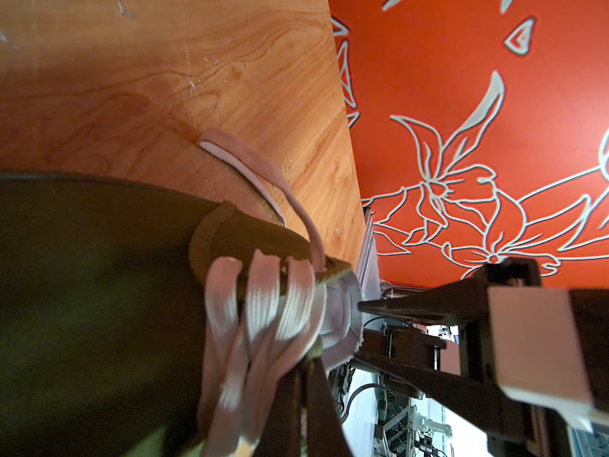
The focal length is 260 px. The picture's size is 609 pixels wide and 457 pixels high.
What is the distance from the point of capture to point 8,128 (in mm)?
86

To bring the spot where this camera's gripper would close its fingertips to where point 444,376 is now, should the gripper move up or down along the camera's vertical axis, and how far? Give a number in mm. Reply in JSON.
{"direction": "down", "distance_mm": 46}

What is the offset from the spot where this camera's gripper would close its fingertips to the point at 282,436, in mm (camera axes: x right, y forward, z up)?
(-5, -34, 1)

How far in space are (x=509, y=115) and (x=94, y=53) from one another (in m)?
0.553

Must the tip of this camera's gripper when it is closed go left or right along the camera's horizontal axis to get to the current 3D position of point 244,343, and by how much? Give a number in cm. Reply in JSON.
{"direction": "left", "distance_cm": 1.8}

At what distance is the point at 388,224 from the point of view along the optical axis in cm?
67.0

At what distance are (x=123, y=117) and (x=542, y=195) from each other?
2.158 ft

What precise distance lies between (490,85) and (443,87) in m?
0.068

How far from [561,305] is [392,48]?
0.456 meters

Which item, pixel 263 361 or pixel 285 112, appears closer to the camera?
pixel 263 361

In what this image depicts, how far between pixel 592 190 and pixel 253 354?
657 mm

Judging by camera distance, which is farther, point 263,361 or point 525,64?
point 525,64

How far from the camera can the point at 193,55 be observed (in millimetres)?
154

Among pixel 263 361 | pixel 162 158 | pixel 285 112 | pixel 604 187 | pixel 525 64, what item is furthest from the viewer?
pixel 604 187

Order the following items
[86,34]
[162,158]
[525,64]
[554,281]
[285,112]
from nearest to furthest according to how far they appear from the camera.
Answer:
1. [86,34]
2. [162,158]
3. [285,112]
4. [525,64]
5. [554,281]

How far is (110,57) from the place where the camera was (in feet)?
0.373

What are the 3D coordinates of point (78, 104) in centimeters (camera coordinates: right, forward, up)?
(-9.3, 10.4, 4.8)

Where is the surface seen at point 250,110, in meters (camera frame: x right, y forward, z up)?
(-0.044, 0.206, 0.090)

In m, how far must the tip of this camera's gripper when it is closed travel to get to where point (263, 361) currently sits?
0.024

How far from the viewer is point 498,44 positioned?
380 mm

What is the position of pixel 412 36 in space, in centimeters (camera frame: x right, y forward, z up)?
(17.6, 40.9, 29.3)

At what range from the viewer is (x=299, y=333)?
0.273ft

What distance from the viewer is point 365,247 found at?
0.596 m

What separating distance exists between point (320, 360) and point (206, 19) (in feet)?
0.650

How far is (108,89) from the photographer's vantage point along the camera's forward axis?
0.372 feet

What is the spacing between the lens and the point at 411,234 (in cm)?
66.3

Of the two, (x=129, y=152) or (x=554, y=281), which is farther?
(x=554, y=281)
